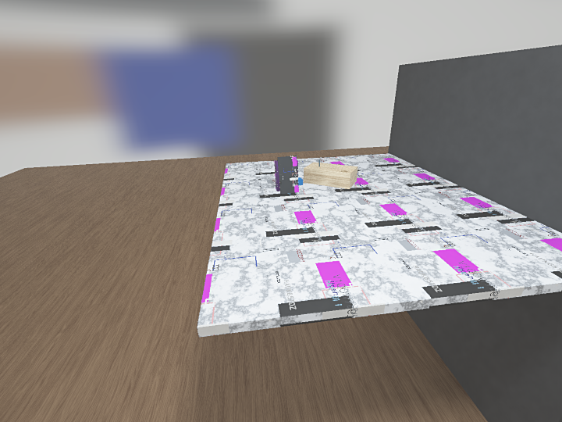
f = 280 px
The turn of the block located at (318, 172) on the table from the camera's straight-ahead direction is 61 deg.
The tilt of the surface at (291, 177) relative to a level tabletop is 75 deg.
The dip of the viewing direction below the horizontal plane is 24 deg.
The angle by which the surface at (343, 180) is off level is 90 deg.
